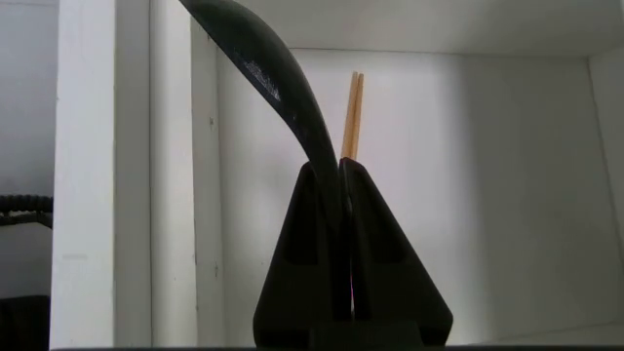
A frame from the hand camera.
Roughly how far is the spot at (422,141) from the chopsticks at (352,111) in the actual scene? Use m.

0.069 m

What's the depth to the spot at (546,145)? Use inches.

11.4 in

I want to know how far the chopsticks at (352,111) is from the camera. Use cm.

27.9 cm

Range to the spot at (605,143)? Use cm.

29.0 cm

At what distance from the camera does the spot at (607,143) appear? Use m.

0.289 m

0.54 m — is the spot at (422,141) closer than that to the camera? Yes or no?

yes

